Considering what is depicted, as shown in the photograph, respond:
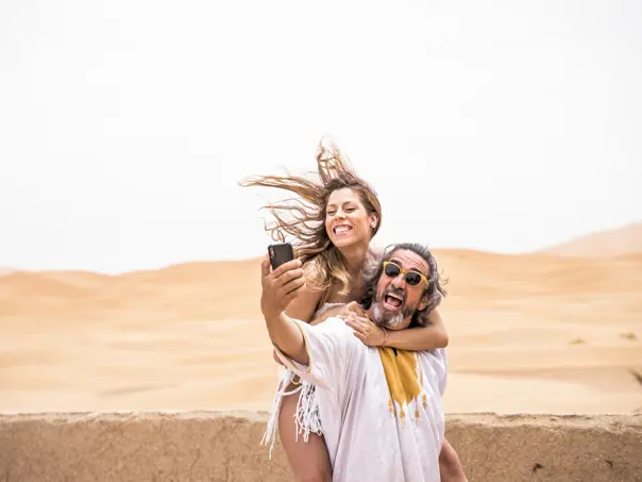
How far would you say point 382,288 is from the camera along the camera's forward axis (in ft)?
10.9

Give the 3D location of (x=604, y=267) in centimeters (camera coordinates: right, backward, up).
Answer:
(623, -1867, -58)

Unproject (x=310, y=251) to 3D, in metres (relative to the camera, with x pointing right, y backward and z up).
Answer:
(-0.05, -3.80, -0.05)

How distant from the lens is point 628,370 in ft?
44.6

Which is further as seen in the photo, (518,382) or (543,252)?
(543,252)

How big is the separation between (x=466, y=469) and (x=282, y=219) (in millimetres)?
1558

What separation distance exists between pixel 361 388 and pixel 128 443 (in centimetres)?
184

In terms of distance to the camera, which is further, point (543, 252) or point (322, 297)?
point (543, 252)

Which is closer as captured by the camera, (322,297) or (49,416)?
(322,297)

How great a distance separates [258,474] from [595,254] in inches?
641

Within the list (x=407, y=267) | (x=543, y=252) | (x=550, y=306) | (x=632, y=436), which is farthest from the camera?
(x=543, y=252)

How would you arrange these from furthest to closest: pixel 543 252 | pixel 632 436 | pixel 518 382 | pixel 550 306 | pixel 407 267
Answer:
pixel 543 252, pixel 550 306, pixel 518 382, pixel 632 436, pixel 407 267

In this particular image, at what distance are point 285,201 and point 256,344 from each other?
34.7ft

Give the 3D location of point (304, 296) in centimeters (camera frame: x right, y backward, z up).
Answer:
(-7, -347, -23)

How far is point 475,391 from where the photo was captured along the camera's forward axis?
12472mm

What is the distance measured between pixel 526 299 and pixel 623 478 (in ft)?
43.2

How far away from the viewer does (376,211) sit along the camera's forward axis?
3818 millimetres

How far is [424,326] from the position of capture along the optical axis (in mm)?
3392

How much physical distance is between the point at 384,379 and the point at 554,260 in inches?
660

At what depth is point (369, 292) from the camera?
3473mm

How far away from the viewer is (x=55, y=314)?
16.9m

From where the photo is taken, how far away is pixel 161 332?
15.7 meters

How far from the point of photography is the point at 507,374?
43.4 ft
